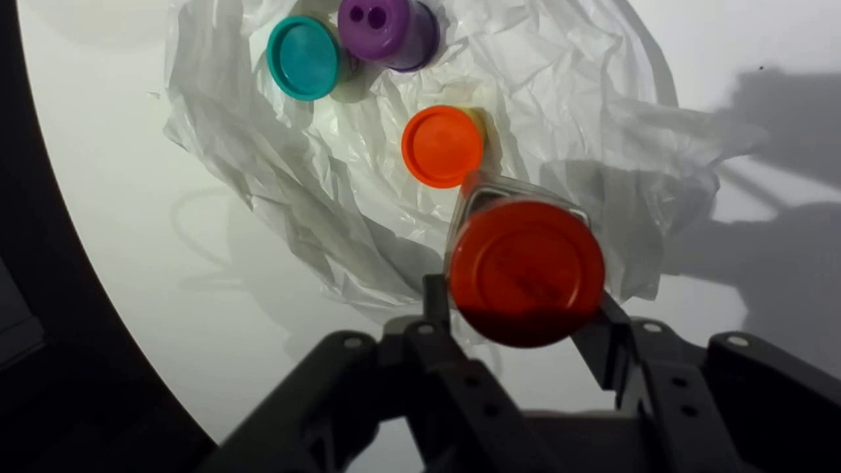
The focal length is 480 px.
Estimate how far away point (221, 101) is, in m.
0.331
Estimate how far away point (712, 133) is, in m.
0.236
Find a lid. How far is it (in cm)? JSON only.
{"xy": [527, 263], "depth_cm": 13.7}
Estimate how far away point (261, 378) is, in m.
0.522
